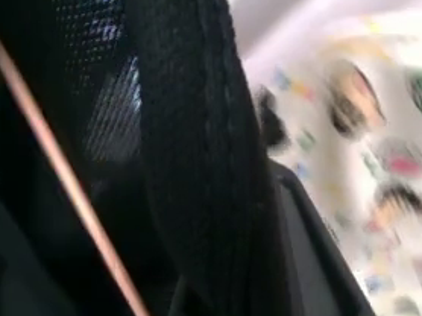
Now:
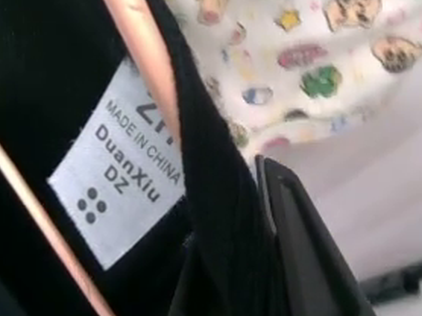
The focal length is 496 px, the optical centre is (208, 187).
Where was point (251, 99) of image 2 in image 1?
[372, 287]
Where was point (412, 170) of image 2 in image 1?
out of view
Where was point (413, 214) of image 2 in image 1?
out of view
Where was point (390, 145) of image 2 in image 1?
out of view
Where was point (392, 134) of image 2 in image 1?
out of view
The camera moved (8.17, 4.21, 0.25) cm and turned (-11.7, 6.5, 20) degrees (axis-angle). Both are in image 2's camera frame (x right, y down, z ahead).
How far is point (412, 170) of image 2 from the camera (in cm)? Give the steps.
In image 1: out of view, so can't triangulate
Depth by eye: about 86.4 cm
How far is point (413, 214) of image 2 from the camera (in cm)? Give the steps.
In image 1: out of view, so can't triangulate
Depth by eye: about 91.2 cm
